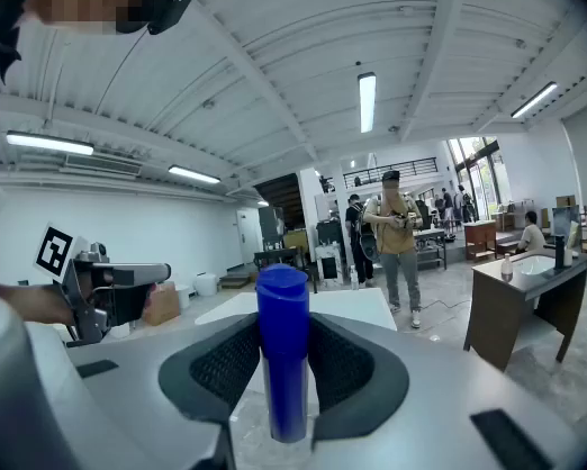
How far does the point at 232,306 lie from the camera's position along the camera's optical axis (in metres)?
1.54

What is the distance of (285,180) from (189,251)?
3.19 metres

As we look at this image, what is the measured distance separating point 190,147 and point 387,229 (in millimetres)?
3202

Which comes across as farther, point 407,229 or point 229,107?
point 229,107

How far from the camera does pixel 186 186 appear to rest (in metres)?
3.91

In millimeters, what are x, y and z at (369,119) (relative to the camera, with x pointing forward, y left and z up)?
(2011, -1071, 1606)

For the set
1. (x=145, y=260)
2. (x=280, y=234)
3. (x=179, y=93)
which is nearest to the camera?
(x=179, y=93)

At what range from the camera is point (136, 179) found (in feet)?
9.05

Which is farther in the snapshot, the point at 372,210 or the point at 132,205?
the point at 132,205

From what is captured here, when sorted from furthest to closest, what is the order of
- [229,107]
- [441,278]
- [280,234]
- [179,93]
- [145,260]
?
[280,234]
[145,260]
[441,278]
[229,107]
[179,93]

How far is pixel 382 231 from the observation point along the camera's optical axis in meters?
1.70

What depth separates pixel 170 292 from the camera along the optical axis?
2.58 meters

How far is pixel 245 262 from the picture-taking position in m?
5.70

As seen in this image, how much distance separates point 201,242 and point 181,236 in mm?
645

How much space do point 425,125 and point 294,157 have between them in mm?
2975

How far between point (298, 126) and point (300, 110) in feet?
0.90

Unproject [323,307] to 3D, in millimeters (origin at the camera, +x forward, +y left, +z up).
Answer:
(1301, -241, -582)

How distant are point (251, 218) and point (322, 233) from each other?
290.1cm

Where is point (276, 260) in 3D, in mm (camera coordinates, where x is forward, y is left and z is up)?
(3990, 412, -601)

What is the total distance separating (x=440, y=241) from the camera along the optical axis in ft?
10.38

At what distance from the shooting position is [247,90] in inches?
64.18

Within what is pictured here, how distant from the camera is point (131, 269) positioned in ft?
0.55
